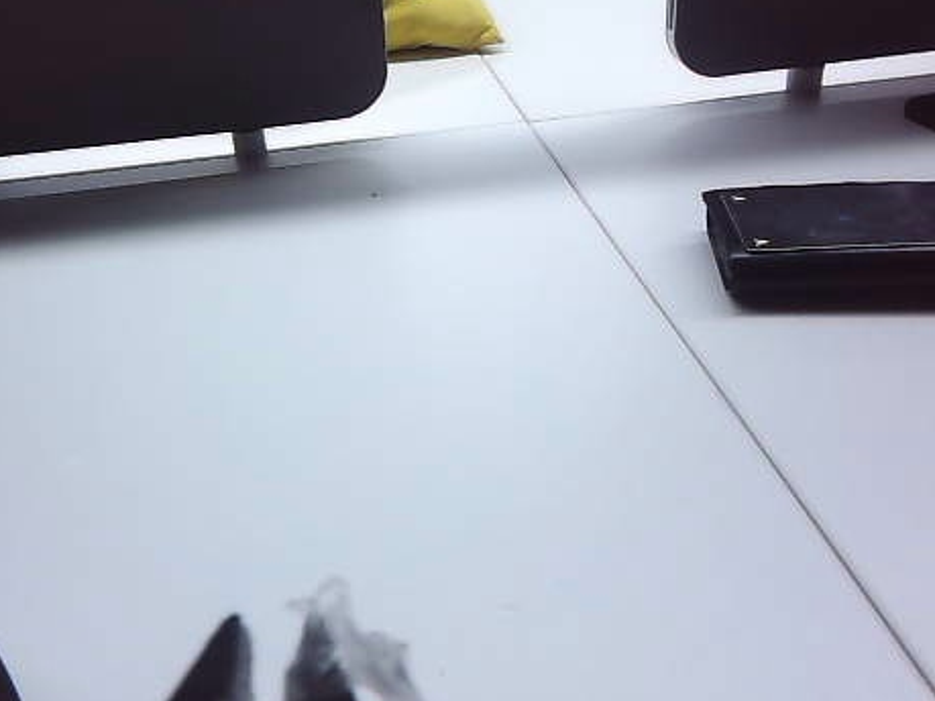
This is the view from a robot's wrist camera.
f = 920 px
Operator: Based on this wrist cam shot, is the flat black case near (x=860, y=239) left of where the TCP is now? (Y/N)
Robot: N
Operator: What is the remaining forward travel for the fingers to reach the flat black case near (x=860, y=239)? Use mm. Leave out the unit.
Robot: 308
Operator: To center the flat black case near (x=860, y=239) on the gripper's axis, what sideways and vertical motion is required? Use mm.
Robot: right by 228, down by 128
